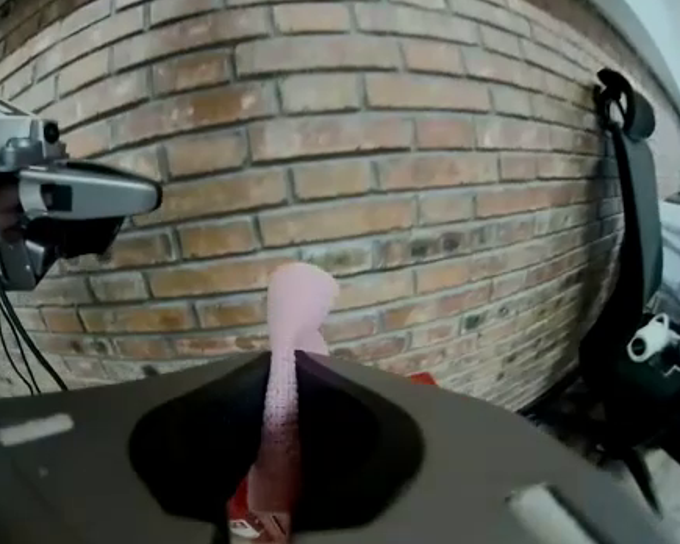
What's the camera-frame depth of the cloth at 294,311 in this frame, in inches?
4.6
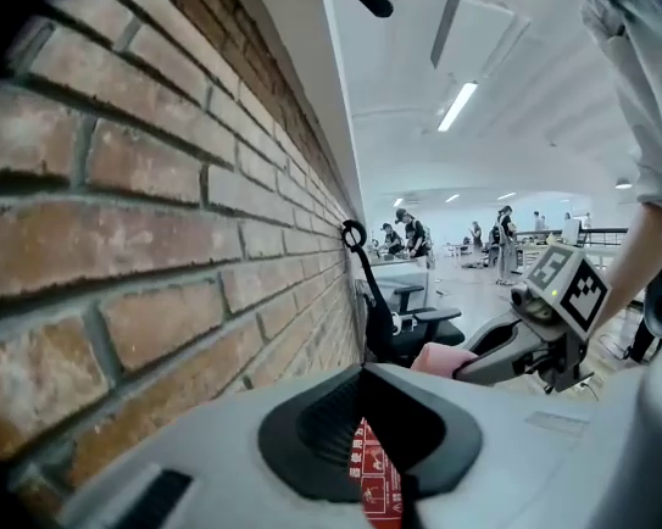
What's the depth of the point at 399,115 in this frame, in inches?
87.6
